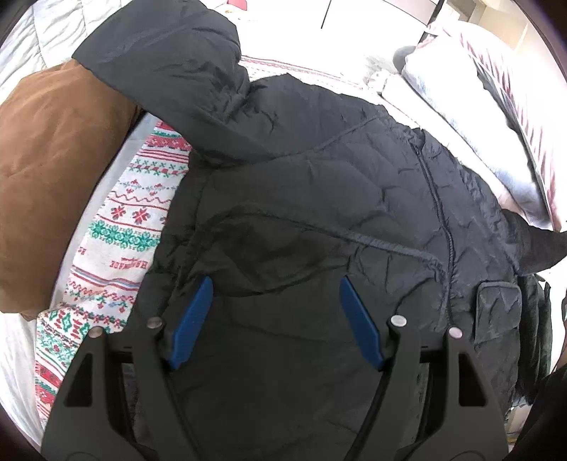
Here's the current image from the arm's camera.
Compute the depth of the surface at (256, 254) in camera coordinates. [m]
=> ~0.137m
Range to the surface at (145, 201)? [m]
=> ~0.172m
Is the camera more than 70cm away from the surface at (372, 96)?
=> No
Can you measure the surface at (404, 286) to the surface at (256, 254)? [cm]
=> ~11.9cm
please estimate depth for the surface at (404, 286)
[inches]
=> ~5.8in
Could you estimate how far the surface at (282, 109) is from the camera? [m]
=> ~0.232m
